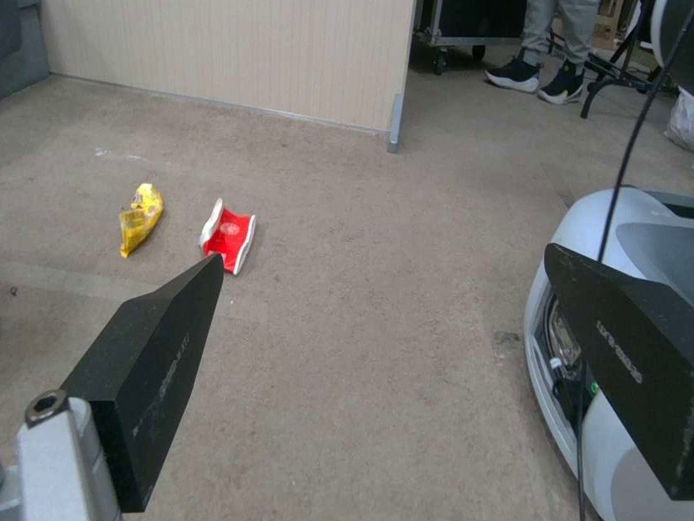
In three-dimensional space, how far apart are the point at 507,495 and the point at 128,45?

149 centimetres

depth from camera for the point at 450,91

190 centimetres

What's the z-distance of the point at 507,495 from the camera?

55 centimetres

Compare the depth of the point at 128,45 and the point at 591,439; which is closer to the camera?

The point at 591,439

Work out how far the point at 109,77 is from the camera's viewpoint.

144 centimetres

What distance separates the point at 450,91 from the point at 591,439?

164 centimetres

